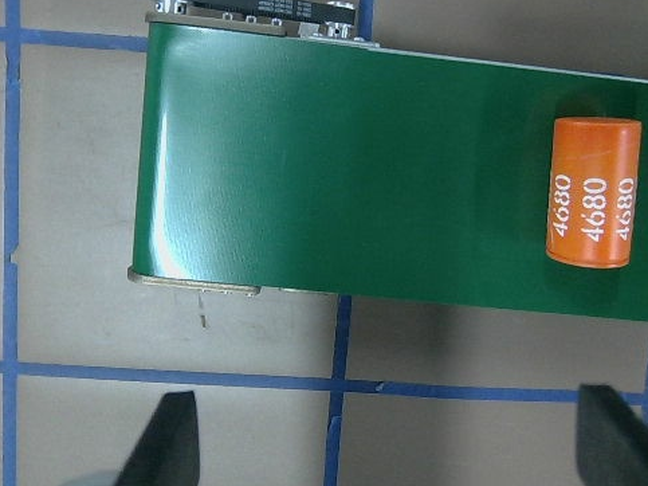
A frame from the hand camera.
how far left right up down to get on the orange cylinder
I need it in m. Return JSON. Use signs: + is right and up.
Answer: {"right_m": 0.128, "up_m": 0.053}
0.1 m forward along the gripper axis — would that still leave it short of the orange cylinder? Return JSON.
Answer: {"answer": true}
